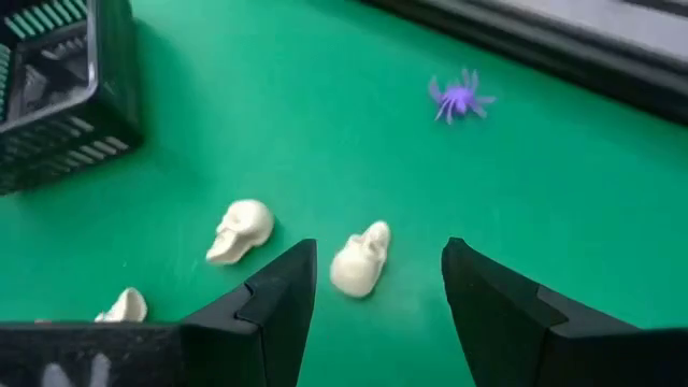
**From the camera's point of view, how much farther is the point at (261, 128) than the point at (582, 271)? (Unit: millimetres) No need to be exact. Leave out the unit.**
58

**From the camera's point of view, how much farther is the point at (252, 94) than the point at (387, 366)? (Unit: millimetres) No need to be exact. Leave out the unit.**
75

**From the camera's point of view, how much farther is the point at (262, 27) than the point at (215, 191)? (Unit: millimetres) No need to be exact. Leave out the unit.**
53

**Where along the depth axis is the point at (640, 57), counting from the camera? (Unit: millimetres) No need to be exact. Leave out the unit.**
176

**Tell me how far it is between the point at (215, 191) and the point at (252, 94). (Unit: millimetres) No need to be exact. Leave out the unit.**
68

